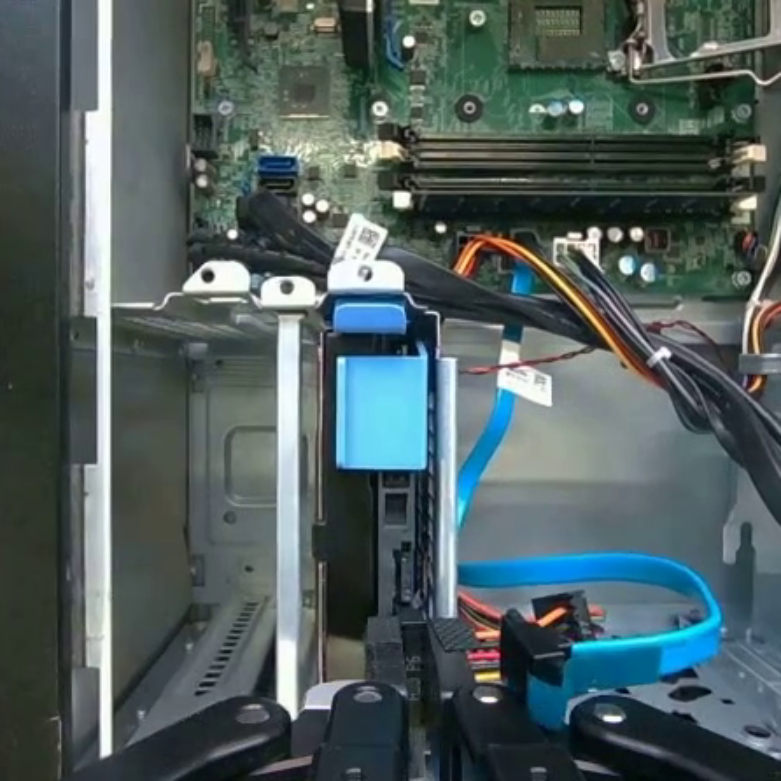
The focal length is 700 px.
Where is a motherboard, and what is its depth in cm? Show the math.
Pixel: (447, 98)
Edges: (194, 117), (756, 127)
Size in the image = √((756 - 194)² + (127 - 117)²) = 562 px
Actual size ≈ 24.2 cm
Distance from the camera = focal length · actual size / size in the image = 700 · 24.2 / 562 = 30.1 cm
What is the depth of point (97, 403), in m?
0.150
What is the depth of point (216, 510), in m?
0.316
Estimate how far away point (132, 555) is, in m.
0.224
